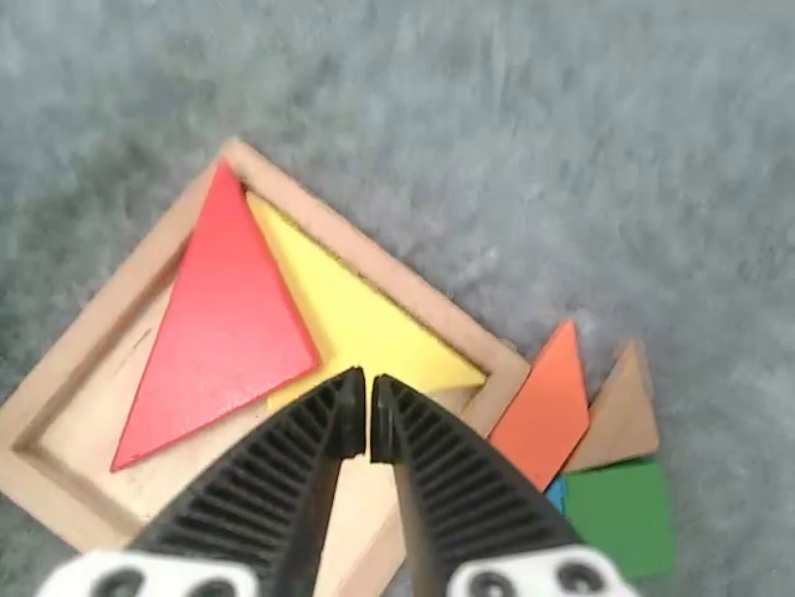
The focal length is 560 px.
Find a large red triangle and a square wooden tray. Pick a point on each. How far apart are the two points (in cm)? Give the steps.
Large red triangle: pixel (221, 326), depth ≈ 17.3 cm
Square wooden tray: pixel (87, 515), depth ≈ 16.4 cm
Gap in the image plane ≈ 6.6 cm
Depth gap = 17.3 - 16.4 = 0.9 cm
Distance = √(gap in the image plane² + depth gap²) = √(6.6² + 0.9²) = 6.7 cm
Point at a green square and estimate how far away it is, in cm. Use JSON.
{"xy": [615, 518], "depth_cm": 18.2}
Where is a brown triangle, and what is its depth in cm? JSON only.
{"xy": [624, 412], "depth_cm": 19.2}
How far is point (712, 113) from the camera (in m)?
0.21
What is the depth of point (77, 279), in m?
0.19
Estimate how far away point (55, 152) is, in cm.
19.8
